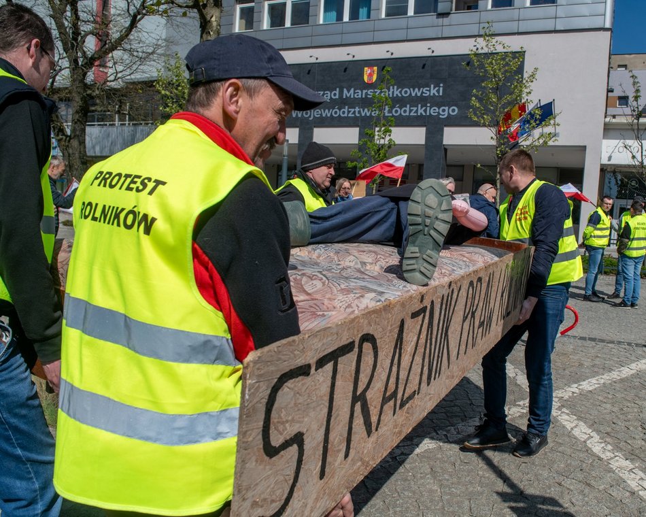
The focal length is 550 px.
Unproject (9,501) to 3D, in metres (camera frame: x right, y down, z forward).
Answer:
(-1.14, 0.88, 2.01)

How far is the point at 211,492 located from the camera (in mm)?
1229

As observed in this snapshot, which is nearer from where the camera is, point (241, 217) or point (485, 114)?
point (241, 217)

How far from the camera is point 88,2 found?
25719mm

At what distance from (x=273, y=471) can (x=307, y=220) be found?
1622mm

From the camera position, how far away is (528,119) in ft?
52.8

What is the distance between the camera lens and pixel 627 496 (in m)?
3.39

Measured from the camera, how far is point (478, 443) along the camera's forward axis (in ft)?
13.0

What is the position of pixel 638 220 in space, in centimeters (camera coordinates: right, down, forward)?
(628, -77, 1104)

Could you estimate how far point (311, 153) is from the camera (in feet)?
15.5

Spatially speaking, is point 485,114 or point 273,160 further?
point 273,160

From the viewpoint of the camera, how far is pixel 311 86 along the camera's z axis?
83.0 feet

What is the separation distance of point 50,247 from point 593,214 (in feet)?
37.8

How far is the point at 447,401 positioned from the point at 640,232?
801 centimetres

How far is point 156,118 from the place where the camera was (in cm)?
2825

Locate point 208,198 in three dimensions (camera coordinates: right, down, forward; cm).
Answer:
(-24, -12, 114)

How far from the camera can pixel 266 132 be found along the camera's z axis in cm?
147

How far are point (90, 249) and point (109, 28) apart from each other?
1848 centimetres

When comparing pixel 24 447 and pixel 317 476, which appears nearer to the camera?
pixel 317 476

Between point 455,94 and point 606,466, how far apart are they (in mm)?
20842

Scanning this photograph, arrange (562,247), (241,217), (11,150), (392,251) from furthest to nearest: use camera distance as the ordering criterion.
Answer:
(562,247), (392,251), (11,150), (241,217)

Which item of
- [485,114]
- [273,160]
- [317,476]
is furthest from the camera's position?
[273,160]

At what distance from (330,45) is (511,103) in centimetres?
943
